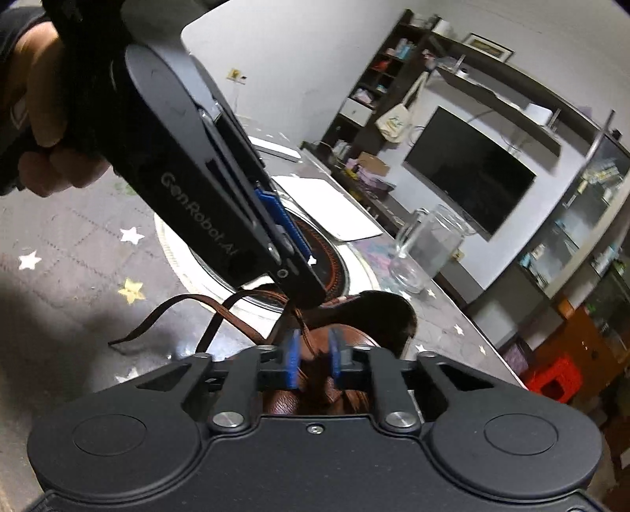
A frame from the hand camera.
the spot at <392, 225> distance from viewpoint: 2.08 m.
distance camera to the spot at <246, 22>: 1.48 m.
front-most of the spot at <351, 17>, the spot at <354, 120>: The spot at <351, 17>.
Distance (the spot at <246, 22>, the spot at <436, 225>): 2.01 m.
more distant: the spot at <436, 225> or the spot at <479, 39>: The spot at <479, 39>.
